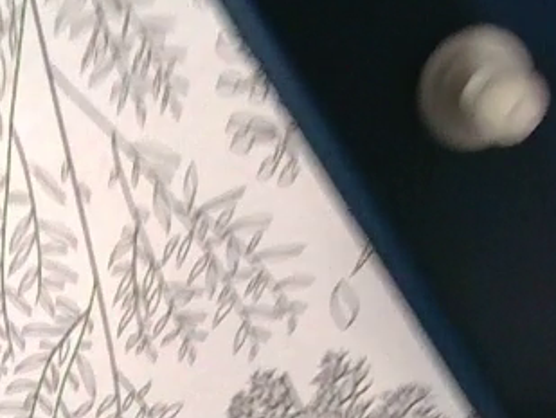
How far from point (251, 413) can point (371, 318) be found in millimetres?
33

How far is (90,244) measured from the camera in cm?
15.5

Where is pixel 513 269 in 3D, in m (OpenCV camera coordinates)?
(0.047, 0.012, 0.152)

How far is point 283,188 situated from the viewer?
0.151m

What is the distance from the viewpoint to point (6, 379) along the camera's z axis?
0.532 feet

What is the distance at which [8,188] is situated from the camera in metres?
0.152

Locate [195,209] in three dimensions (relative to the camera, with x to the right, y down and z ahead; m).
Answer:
(-0.016, 0.001, 0.152)

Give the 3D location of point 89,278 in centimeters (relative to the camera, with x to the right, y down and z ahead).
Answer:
(-3.8, 1.4, 15.6)

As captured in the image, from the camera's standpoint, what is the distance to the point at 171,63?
14.6cm

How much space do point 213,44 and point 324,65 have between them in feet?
0.068

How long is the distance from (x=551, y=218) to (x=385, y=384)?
0.155ft

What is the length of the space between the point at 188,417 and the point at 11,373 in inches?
1.51

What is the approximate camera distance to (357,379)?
16.0cm

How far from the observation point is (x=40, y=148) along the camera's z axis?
15.1 centimetres

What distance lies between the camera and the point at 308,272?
15.5 cm

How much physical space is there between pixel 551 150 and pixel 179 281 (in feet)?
0.251

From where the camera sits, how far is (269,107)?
14.7 centimetres

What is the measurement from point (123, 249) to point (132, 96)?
0.030 m
